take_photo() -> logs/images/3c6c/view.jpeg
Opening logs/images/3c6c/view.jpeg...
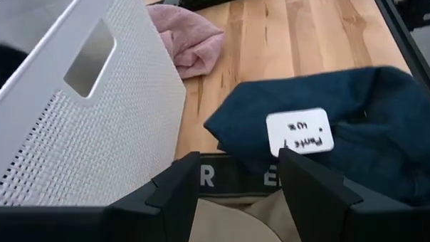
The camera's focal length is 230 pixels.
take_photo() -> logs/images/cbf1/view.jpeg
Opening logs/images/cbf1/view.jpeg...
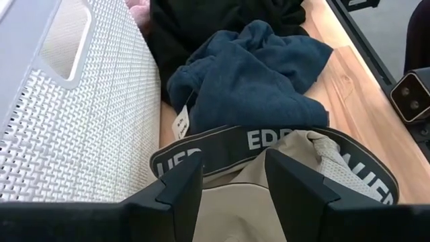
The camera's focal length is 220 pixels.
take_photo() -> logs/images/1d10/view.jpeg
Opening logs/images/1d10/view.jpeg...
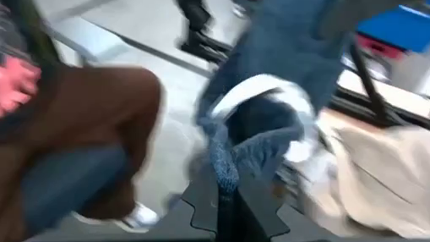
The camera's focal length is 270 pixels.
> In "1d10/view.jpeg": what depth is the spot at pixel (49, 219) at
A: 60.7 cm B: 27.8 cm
A
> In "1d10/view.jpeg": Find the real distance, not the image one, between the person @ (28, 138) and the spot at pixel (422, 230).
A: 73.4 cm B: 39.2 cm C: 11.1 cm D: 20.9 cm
A
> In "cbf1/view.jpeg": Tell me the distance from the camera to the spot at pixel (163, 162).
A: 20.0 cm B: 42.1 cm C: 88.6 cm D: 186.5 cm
A
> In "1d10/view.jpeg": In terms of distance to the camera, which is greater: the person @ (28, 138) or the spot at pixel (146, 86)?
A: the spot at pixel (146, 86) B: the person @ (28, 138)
A
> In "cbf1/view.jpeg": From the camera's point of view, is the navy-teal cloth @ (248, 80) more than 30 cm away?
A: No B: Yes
A
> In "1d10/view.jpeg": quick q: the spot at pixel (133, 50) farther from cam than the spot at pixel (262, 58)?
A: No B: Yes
B
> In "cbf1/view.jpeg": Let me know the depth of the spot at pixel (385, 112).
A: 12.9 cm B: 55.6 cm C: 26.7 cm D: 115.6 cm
C
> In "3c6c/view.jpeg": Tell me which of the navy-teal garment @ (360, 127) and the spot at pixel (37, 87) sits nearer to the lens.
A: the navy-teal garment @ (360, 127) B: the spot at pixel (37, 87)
B
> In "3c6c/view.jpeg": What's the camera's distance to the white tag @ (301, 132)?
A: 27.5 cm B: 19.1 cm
B
